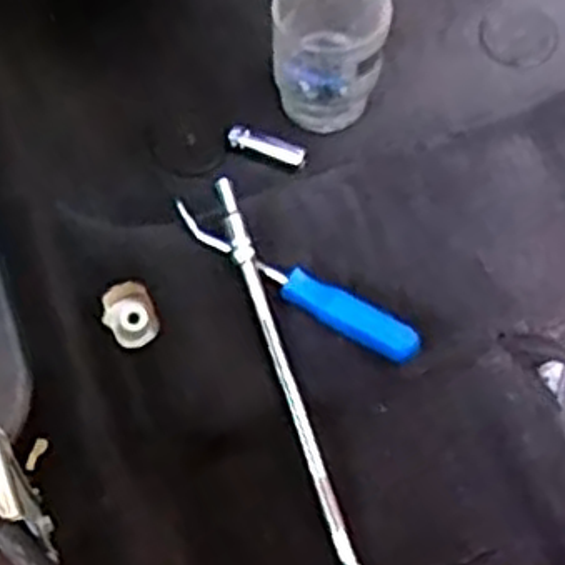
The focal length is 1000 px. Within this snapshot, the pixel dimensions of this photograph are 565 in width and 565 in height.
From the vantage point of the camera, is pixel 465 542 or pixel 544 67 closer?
pixel 465 542

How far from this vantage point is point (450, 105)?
0.902m

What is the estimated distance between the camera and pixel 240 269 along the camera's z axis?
2.360 feet

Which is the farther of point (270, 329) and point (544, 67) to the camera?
point (544, 67)

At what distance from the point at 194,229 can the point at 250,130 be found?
138 mm

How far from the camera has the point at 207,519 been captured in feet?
2.150

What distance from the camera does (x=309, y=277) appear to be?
71.6 cm

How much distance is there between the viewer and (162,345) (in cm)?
69.6

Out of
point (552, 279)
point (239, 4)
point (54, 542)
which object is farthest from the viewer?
point (239, 4)

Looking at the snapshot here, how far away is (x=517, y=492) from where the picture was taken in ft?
2.272

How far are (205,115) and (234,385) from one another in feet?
0.927

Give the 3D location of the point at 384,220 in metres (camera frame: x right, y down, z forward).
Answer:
(0.073, -0.044, 0.756)

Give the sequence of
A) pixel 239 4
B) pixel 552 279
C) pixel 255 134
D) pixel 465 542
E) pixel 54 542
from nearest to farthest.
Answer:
pixel 54 542 < pixel 465 542 < pixel 552 279 < pixel 255 134 < pixel 239 4

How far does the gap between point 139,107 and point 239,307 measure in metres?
0.250

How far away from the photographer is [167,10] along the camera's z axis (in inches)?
37.48

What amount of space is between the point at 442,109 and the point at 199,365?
1.146 feet

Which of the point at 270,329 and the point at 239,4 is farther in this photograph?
the point at 239,4

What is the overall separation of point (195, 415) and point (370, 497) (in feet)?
0.439

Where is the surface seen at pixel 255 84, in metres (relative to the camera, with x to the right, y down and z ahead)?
(-0.024, -0.169, 0.886)

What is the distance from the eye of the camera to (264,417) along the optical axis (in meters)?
0.685

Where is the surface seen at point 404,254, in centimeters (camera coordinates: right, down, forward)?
(8.6, -1.9, 74.2)

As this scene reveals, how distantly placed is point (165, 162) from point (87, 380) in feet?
0.820

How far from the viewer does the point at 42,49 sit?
869 mm
